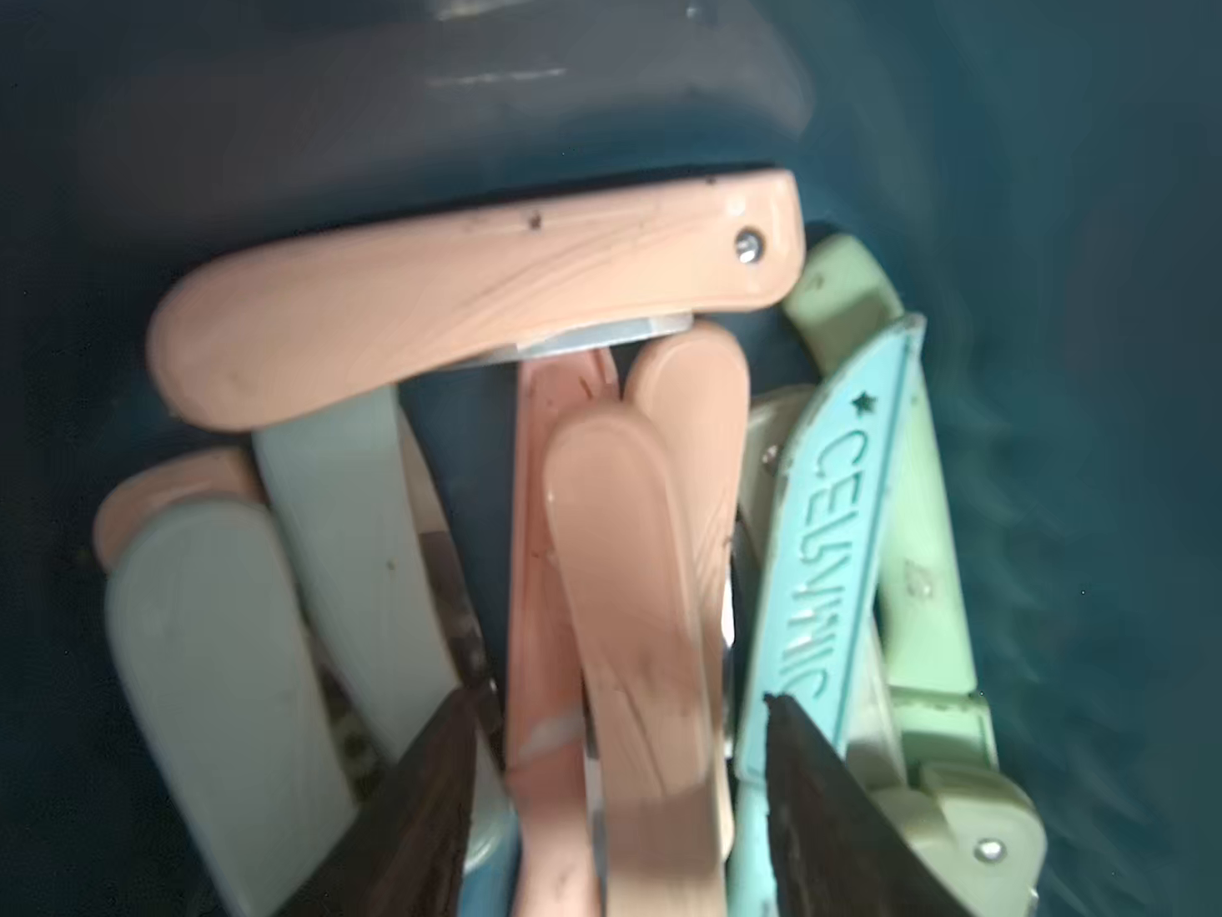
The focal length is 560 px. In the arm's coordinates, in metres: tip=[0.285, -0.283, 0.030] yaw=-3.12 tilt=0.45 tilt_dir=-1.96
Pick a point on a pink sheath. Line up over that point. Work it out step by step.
Pink sheath: pixel (564, 383)
Going straight down, the gripper lands at: (612, 724)
Gap right in the image ~ -0.008 m
Gap up in the image ~ 0.054 m
Image right, in the arm's axes = (cos(yaw), sin(yaw)) = (cos(-3.12), sin(-3.12)) = (-1.000, -0.022)
Image up, in the arm's axes = (-sin(yaw), cos(yaw)) = (0.022, -1.000)
Move = gap right * image right + gap up * image up = -0.008 * (-1.000, -0.022) + 0.054 * (0.022, -1.000) = (0.009, -0.054) m
Goal = tip + move = (0.285, -0.283) + (0.009, -0.054) = (0.294, -0.337) m
Length of the move = sqrt(0.009**2 + (-0.054)**2) = 0.055 m
Lined up to begin with (within 0.02 m)? 0.055 >= 0.02, so no
